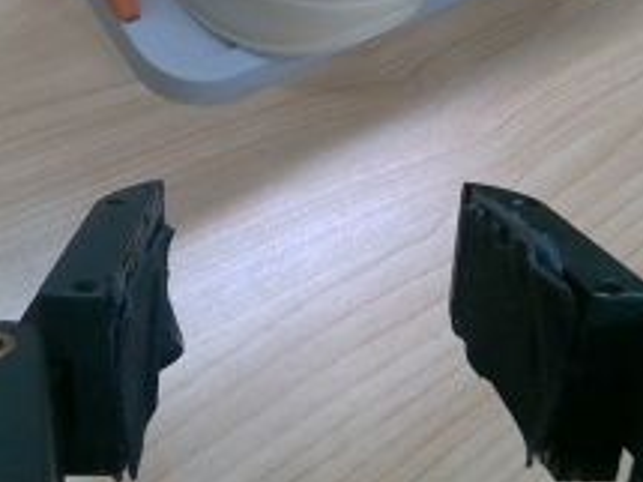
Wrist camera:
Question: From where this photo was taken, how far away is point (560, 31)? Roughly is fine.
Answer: 26 centimeters

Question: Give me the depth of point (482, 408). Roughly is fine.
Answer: 19 centimeters

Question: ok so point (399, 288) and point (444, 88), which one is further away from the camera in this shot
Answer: point (444, 88)

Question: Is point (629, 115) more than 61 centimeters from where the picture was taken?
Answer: no

